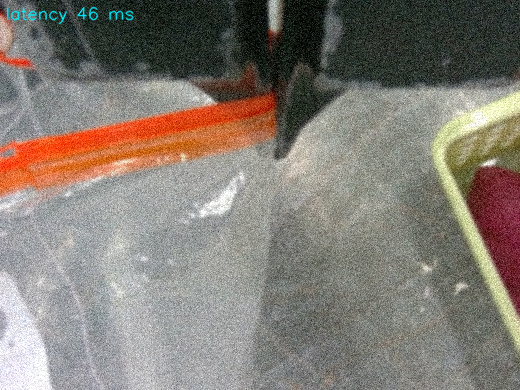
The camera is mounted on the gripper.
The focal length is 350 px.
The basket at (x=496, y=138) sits 20.1cm from the camera.
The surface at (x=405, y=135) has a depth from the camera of 27.1cm.
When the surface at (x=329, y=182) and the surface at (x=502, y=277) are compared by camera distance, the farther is the surface at (x=329, y=182).
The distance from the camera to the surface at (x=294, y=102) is 8.8cm.
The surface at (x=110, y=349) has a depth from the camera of 33.0cm.
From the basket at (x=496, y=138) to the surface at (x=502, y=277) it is 8.2cm.
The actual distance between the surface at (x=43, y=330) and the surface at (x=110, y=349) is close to 6.9cm.
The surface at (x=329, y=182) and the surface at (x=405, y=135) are 6.9cm apart.
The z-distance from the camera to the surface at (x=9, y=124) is 47.1cm.
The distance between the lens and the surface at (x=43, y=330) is 33.8cm.
